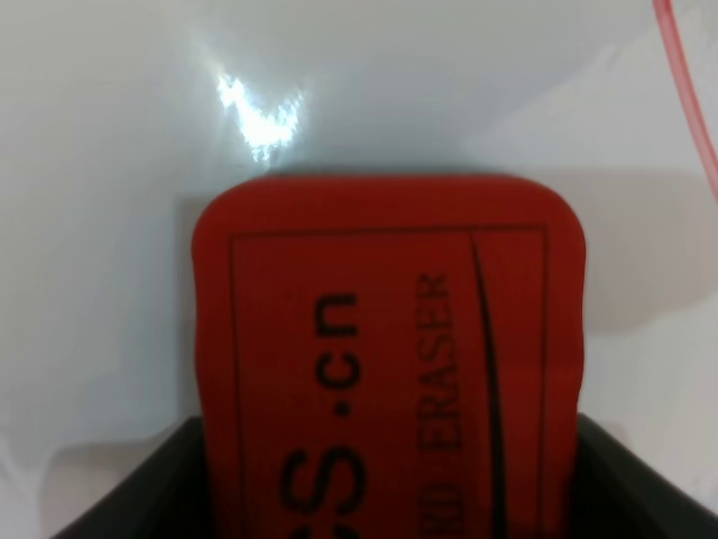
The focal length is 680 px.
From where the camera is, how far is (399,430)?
0.092 meters

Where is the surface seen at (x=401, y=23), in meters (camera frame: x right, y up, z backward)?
(0.005, 0.038, -0.105)

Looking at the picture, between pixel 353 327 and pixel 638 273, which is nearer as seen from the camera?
pixel 353 327

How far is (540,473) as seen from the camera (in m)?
0.093

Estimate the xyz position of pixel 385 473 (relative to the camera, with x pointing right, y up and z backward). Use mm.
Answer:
(3, -27, -93)

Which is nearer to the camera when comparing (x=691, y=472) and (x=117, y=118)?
(x=117, y=118)

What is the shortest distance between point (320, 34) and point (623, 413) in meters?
0.085

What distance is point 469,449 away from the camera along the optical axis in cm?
9.2

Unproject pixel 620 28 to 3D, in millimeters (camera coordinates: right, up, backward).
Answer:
(41, 40, -111)

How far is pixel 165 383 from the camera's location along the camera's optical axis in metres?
0.115

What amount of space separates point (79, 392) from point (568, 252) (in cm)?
8.1

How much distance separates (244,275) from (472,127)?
4.6 cm

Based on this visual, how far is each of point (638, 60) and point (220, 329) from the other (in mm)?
80

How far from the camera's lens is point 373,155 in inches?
4.37

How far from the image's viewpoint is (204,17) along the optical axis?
0.341 ft

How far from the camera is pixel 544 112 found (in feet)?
0.370

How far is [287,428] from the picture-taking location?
0.092 m

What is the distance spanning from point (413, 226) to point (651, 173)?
5.0cm

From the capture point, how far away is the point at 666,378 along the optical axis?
0.125m

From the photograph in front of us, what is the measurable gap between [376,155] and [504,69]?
0.025 meters
